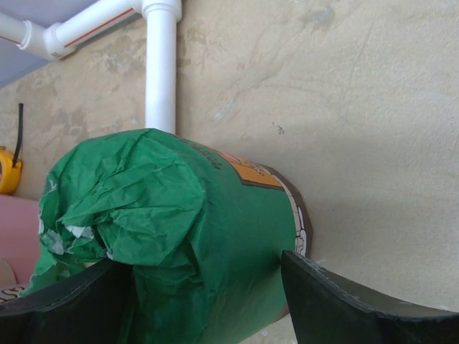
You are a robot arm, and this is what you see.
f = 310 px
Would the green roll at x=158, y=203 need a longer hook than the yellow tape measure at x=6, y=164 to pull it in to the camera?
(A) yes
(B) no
B
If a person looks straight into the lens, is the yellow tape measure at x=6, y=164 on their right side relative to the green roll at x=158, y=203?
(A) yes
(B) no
A
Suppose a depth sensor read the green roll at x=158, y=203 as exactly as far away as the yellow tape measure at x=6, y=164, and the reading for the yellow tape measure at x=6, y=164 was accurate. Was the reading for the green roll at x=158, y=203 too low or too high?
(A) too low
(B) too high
B
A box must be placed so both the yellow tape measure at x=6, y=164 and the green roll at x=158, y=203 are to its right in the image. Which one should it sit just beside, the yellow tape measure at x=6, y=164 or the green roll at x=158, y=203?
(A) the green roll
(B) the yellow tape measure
B
